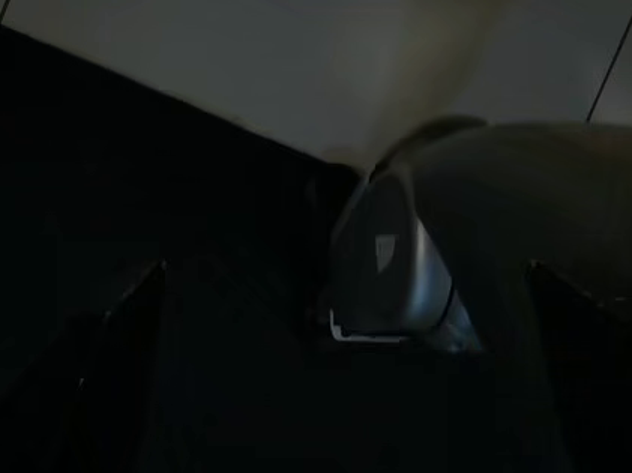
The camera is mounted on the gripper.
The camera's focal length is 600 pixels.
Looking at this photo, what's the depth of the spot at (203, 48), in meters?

Somewhere near 0.566 m.

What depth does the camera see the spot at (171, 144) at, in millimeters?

Close to 549 mm.

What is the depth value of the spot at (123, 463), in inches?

That's 3.3 in.

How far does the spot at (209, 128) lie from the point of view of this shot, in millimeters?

557 mm from the camera.

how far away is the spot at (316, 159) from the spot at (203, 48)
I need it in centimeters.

~15.2 cm

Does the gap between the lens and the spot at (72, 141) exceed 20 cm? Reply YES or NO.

YES.

